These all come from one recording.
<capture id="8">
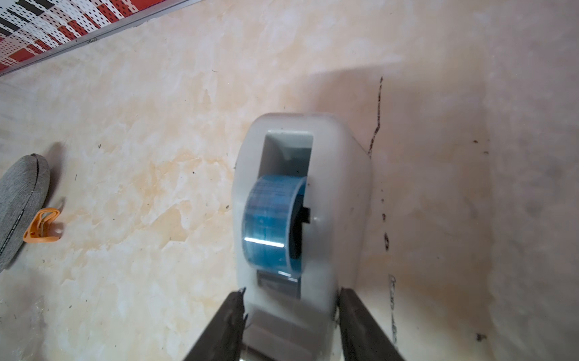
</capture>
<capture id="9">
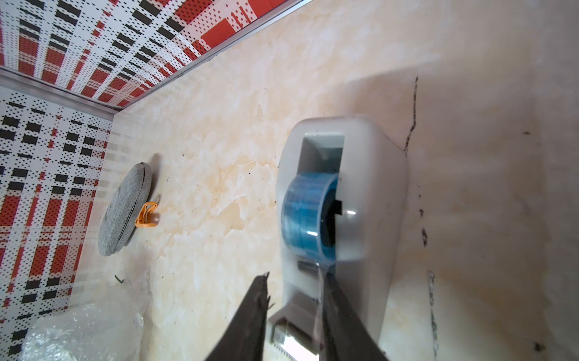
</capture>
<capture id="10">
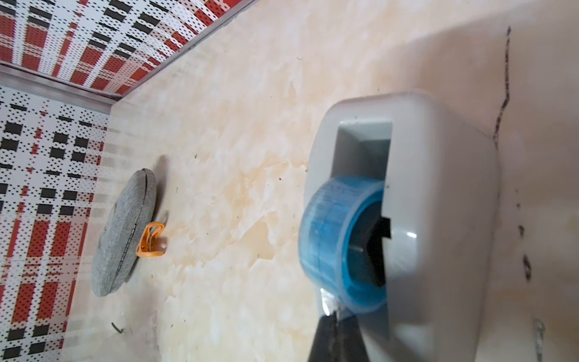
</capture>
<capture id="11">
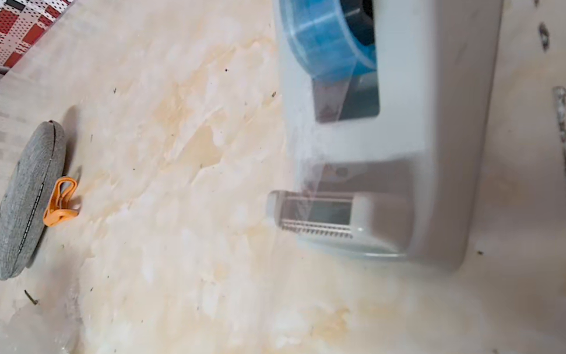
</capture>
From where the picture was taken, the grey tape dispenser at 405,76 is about 11.2 centimetres away.
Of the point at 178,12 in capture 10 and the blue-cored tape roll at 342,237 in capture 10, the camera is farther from the point at 178,12 in capture 10.
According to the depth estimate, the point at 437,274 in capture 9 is 10.3 centimetres from the camera.
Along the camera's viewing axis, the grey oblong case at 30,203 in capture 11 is 34.2 centimetres out.
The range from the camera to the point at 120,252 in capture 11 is 26.5 centimetres.
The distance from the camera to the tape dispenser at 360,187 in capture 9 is 8.4 centimetres.
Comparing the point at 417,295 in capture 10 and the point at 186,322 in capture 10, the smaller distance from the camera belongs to the point at 417,295 in capture 10.
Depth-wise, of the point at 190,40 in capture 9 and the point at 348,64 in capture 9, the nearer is the point at 348,64 in capture 9.
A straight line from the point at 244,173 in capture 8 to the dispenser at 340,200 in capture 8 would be 4.4 centimetres long.
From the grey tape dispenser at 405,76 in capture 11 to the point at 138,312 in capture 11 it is 20.6 centimetres.
